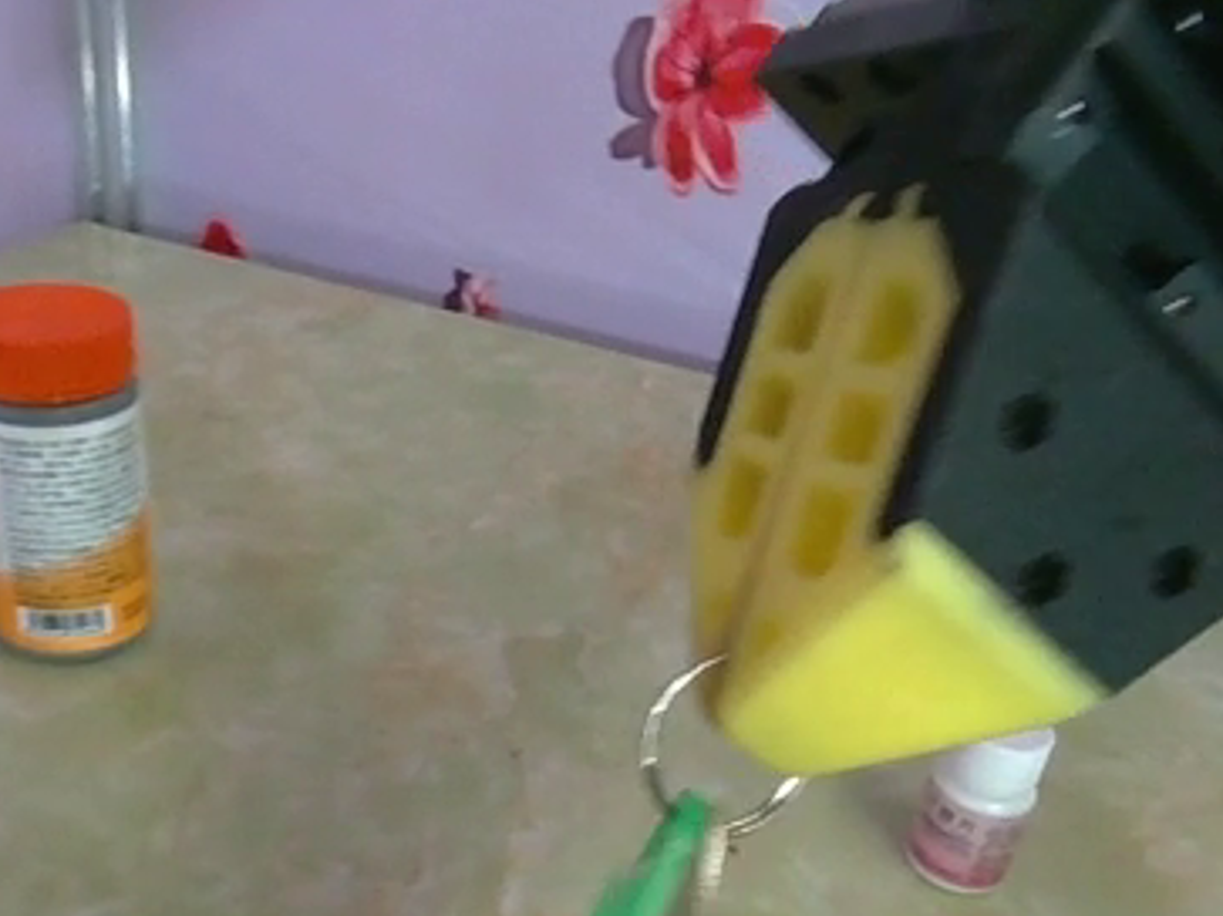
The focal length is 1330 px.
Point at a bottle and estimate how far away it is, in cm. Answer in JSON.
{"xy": [48, 382], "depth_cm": 37.2}
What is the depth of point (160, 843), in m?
0.36
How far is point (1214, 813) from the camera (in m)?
0.41
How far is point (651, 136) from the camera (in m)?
0.69
